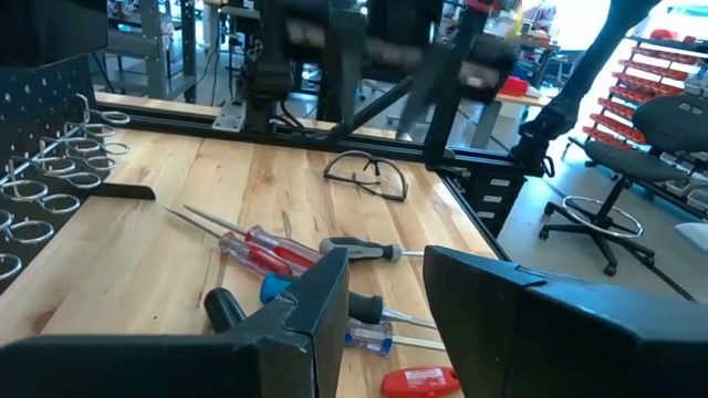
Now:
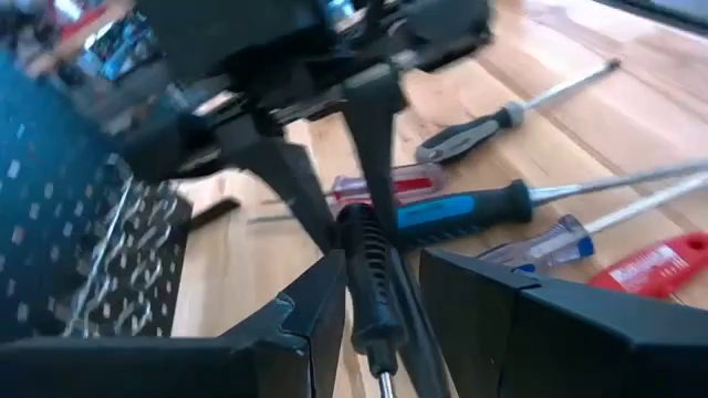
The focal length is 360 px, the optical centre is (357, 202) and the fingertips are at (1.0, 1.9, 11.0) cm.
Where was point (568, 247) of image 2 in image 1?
[377, 340]
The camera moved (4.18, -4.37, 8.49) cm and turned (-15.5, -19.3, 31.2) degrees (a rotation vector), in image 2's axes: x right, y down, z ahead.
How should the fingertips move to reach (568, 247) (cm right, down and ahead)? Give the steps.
Match in image 1: (377, 340)
Lens distortion: small
Without the rotation = (377, 340) rotated by (15.5, 19.3, -31.2) degrees = (544, 184)
Shift in y = 184 - 247 = -63 px
Pixels from centre = 184 - 202 = -18 px
Depth = (focal length * move down - pixels from centre * move ahead) / shift = (360 * (-4.37) - (-18) * 8.49) / (-63) = (-1573.2 - (-152.82)) / (-63) = -1420.38 / (-63) = 22.5 cm
Right of the camera = (x - centre x) * depth / focal length = (568 - 357) * 22.5 / 360 = 13.2 cm
Down from the camera = (y - centre y) * depth / focal length = (247 - 202) * 22.5 / 360 = 2.8 cm
Offset = (right, down, depth) - fingertips = (13.2, 2.8, 22.5) - (1.0, 1.9, 11.0) = (12.2, 0.9, 11.5) cm
Between the fingers? no
